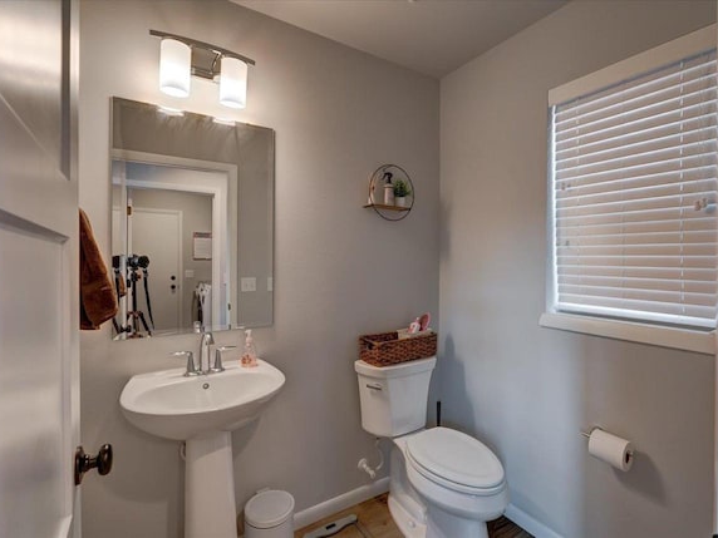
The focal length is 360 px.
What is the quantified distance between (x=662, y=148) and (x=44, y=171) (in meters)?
1.77

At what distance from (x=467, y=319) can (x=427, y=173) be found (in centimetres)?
93

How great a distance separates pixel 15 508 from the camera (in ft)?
1.25

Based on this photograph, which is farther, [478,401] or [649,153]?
[478,401]

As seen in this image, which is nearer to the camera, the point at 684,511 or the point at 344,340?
the point at 684,511

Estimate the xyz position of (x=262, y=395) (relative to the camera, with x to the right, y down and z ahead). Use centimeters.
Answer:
(-36, 48, 134)

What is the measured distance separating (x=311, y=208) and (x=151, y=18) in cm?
100

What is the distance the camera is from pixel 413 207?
2.17 m

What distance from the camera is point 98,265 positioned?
3.56 feet

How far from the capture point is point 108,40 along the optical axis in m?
1.38

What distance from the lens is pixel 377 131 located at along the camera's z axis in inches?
80.1

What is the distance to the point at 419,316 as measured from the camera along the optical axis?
219cm

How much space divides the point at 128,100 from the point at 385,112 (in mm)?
1270

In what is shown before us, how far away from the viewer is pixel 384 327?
6.78ft

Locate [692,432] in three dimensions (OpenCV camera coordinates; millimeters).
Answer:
(1162, 569, 1213)

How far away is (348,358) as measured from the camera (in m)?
1.94

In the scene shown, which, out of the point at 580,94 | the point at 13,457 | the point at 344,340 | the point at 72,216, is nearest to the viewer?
the point at 13,457

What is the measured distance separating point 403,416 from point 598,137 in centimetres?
157

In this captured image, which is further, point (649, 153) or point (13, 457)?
point (649, 153)

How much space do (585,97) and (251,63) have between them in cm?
147

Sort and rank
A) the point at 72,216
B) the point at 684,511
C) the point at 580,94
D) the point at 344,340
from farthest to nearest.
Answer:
the point at 344,340 → the point at 580,94 → the point at 684,511 → the point at 72,216

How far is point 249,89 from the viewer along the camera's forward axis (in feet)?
5.45

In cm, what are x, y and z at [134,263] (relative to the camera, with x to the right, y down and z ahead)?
(-90, -2, 146)
